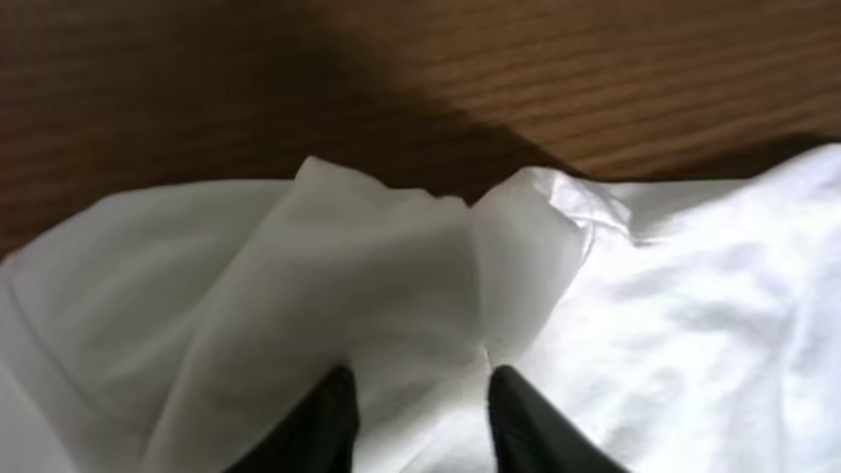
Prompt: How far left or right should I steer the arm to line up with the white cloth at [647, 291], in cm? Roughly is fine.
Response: right: 7 centimeters

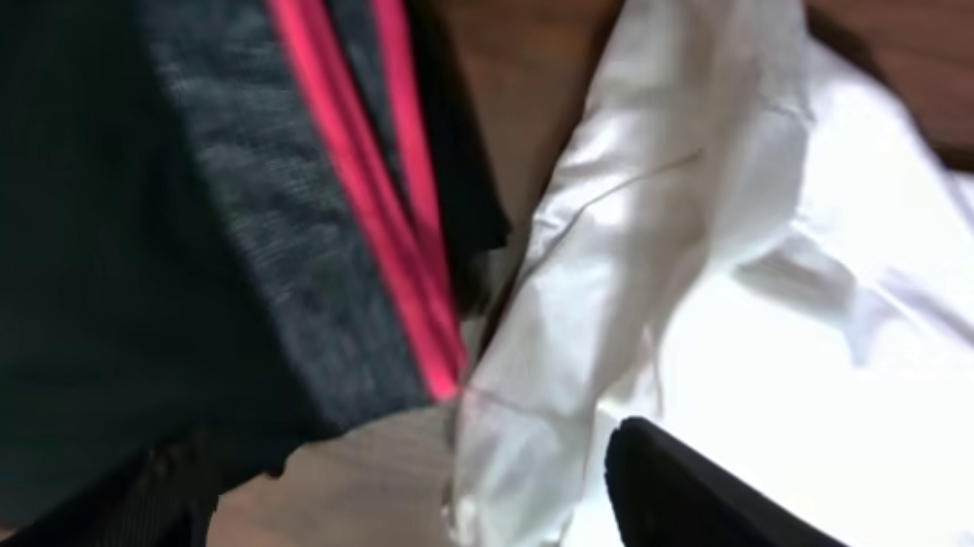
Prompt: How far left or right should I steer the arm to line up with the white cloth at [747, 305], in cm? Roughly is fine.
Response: right: 10 centimeters

